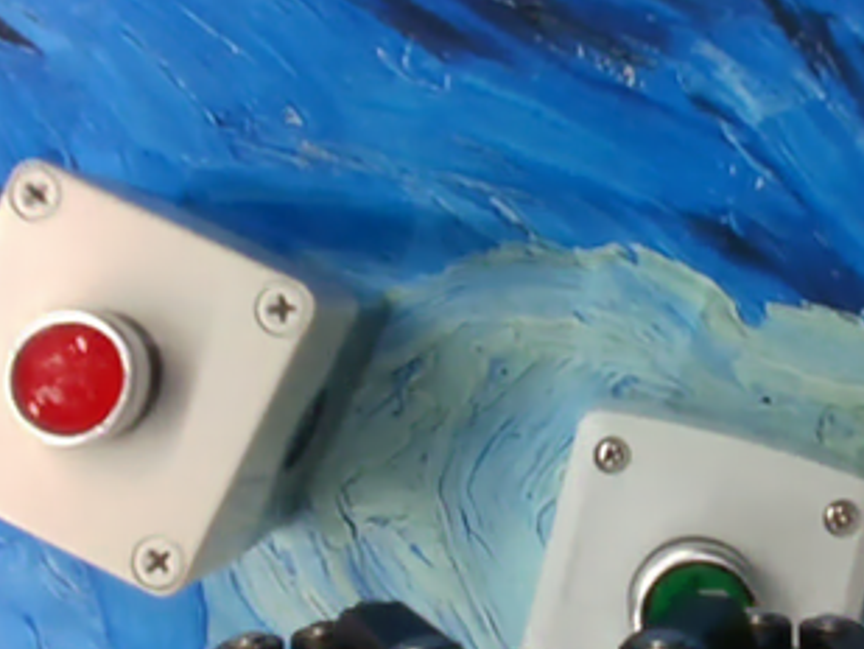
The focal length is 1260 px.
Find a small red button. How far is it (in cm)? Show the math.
Position in the image: (68, 373)
Opposite edges: (12, 379), (127, 379)
Span in pixels = 127 − 12 = 115 px
Physical span ≈ 2.4 cm
Distance = focal length × physical span ÷ span in pixels = 1260 × 2.4 ÷ 115 = 26.3 cm
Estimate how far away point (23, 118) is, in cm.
36.2
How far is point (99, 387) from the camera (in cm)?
26.2
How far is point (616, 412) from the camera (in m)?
0.282
